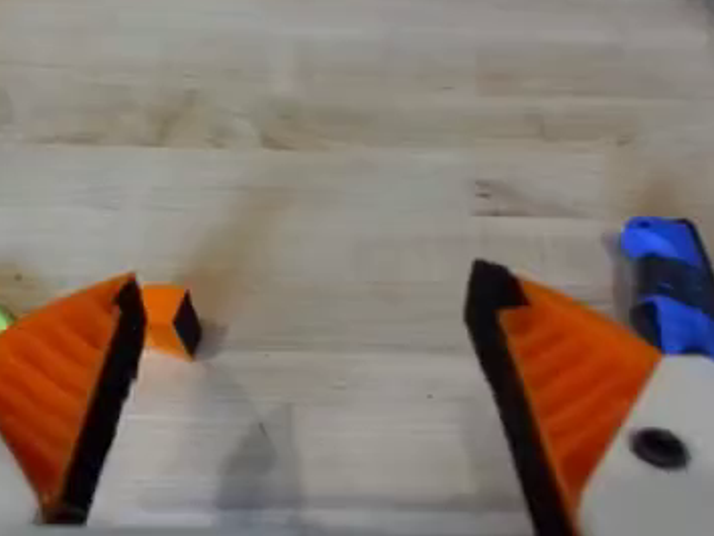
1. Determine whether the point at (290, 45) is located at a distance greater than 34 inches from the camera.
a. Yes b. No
b
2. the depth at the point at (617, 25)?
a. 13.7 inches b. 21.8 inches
b
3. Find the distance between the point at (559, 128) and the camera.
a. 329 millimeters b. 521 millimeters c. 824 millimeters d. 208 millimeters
b
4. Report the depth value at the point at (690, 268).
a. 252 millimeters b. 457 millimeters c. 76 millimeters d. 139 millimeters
b
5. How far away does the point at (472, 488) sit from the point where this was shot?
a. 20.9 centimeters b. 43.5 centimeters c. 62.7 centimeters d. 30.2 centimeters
b
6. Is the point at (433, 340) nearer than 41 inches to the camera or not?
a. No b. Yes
b
